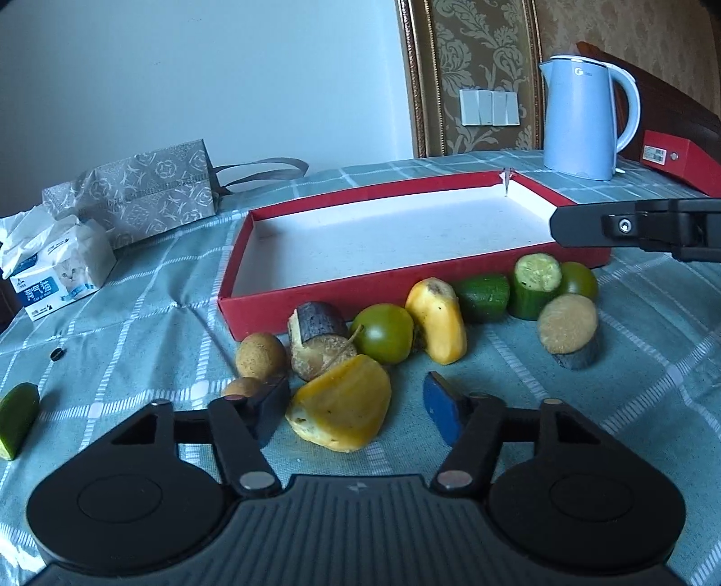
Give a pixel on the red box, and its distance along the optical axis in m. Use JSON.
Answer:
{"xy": [361, 288], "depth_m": 0.204}

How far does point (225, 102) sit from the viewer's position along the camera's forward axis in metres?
0.604

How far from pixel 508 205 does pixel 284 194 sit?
328mm

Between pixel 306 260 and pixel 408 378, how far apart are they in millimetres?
163

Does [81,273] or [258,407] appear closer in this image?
[258,407]

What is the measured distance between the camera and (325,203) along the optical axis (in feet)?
1.208

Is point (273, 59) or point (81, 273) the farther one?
point (273, 59)

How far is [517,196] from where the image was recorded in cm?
36.3

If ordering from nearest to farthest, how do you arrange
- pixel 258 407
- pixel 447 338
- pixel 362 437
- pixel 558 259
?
pixel 258 407
pixel 362 437
pixel 447 338
pixel 558 259

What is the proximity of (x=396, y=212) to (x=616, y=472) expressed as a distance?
0.346 m

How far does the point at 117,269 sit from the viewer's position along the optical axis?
0.363 meters

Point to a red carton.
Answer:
(676, 157)

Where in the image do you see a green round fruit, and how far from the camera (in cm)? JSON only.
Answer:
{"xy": [383, 334], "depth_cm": 17.2}

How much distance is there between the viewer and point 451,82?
0.624 meters

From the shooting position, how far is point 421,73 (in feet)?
1.944

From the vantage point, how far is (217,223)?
1.414 feet

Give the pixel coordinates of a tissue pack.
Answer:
(54, 274)

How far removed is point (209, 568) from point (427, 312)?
15.6 cm

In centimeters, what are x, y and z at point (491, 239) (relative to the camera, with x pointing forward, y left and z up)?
(29.5, -12.6, 5.7)

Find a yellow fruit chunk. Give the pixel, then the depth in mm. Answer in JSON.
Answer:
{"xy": [338, 408], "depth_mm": 137}

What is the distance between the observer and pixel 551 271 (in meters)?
0.183

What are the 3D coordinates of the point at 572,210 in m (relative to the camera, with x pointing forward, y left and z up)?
(0.119, -0.092, 0.038)

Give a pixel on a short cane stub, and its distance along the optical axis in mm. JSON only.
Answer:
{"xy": [568, 331], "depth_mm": 151}
